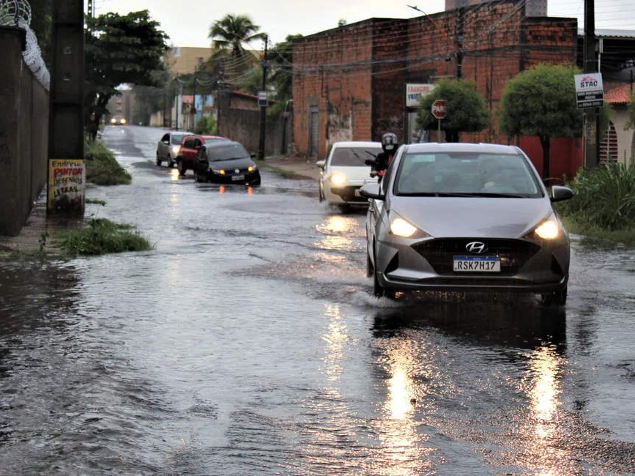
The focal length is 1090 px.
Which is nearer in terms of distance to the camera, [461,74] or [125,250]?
[125,250]

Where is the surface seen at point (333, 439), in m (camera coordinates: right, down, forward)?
(0.08, 1.06, 5.78)

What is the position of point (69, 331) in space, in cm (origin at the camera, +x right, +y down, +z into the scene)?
(-201, 76, 883)

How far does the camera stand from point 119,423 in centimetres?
599

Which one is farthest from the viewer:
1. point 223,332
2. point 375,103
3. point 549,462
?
point 375,103

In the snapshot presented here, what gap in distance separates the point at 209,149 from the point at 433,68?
48.9ft

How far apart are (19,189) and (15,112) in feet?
4.42

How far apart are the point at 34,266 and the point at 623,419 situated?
8.51m

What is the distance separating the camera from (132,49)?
58054mm

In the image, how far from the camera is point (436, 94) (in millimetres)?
36561

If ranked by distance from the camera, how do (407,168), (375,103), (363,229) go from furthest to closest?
(375,103) → (363,229) → (407,168)

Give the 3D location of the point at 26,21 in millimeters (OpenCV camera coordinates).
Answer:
(-5142, -3828, 19224)

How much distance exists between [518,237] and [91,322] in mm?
3806

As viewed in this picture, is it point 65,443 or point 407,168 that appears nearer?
point 65,443

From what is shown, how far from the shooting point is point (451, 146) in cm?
1181

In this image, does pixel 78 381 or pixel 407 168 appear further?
pixel 407 168

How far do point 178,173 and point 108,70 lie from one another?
19.4m

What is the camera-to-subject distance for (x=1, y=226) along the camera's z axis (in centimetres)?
1594

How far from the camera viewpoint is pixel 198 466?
17.2 feet

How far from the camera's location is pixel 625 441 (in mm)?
5789

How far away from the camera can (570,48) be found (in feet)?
129

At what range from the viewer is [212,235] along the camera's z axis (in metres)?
17.5

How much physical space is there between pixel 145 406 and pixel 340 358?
1910 millimetres
